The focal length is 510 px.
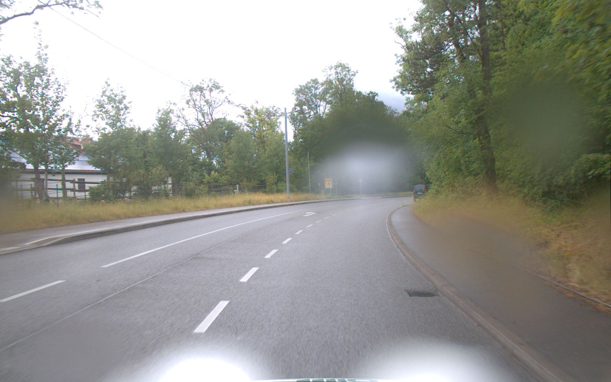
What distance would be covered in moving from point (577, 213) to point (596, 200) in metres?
0.73

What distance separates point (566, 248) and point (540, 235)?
0.61 m

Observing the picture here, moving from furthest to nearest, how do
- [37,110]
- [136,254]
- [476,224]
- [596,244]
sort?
[37,110] → [476,224] → [136,254] → [596,244]

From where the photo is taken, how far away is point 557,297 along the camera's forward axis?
636 cm

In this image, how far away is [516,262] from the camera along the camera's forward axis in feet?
28.7

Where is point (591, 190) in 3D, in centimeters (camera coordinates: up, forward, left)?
(-6, 1186, -649)

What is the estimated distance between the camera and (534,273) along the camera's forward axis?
794 cm

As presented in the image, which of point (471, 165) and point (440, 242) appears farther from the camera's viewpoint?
point (471, 165)

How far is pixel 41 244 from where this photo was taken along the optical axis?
13025mm

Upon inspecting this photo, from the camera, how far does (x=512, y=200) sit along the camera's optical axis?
13.8 m

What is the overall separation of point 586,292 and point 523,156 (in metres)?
5.82

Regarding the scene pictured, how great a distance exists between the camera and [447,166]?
20.1m

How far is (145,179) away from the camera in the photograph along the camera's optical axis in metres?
37.6

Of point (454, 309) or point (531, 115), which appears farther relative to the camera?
point (531, 115)

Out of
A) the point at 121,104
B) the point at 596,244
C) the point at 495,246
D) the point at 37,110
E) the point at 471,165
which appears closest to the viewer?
the point at 596,244

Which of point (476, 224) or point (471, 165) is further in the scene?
point (471, 165)

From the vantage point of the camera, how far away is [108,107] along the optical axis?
112 ft

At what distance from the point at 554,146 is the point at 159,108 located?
118 ft

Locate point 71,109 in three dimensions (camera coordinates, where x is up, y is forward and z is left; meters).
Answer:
(4.20, 28.76, 13.39)

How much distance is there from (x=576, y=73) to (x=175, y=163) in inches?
1526

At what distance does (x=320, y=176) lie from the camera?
78.6 meters

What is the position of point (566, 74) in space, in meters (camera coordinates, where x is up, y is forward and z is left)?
(1.33, 6.34, -3.16)

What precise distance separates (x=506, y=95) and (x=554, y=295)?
291 inches
